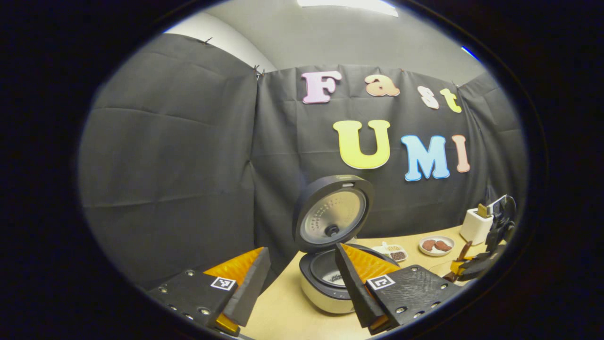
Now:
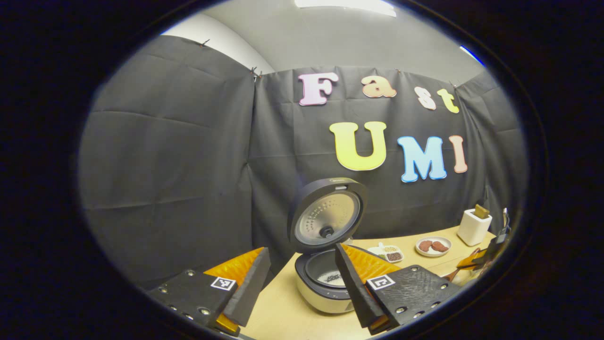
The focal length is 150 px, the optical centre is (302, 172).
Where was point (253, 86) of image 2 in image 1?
[255, 84]
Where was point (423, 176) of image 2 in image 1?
[427, 175]
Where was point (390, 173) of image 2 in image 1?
[393, 171]
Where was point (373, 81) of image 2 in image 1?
[376, 80]
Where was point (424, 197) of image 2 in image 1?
[428, 196]
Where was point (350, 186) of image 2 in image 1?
[357, 183]
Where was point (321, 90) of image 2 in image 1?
[324, 89]
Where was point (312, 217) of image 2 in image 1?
[317, 216]
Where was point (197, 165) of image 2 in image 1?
[200, 163]
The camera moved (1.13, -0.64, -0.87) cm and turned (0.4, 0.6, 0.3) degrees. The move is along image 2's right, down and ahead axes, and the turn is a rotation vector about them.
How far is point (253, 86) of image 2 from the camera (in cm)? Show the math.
Match in image 1: (255, 84)
Lens distortion: too large to triangulate
Estimated depth: about 105.7 cm
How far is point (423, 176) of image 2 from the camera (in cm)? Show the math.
Match in image 1: (427, 175)
Lens distortion: too large to triangulate
Estimated depth: about 73.9 cm
